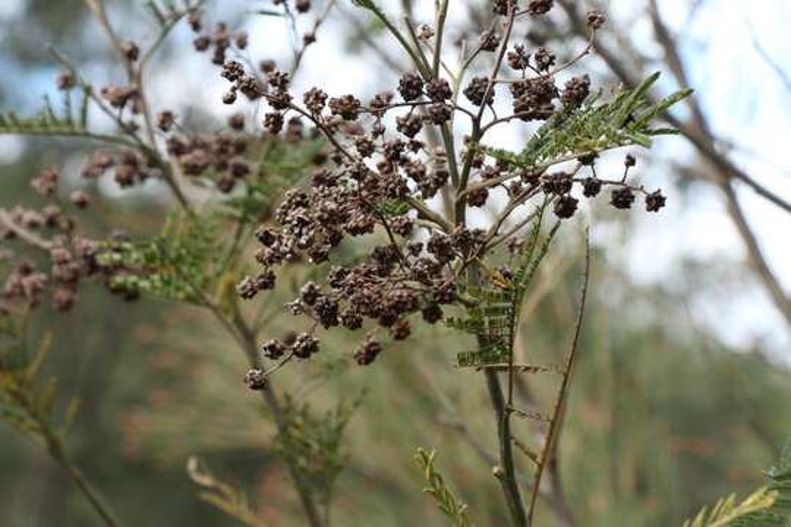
What depth would a depth sensor at the camera report for the green leaflet near (593, 129)?
Answer:
47.5 centimetres.
how far away is the green leaflet near (593, 129) from point (497, 328)
Answer:
7.6 centimetres
What is the Euclidean distance between point (538, 170) and point (574, 145)?
Answer:
Best guess: 1.7 centimetres.
How far does point (574, 145) lie from the point of view of this shot?
Answer:
Close to 47.6 centimetres.
Is point (538, 170) less than 90 centimetres away from where the picture was taken?
Answer:
Yes.
Point (497, 328) is how far from the camera?
Answer:
Its depth is about 50.2 centimetres.
How far does point (325, 315) lie from the point of view of this shot?
Answer:
Estimated at 49.3 centimetres.
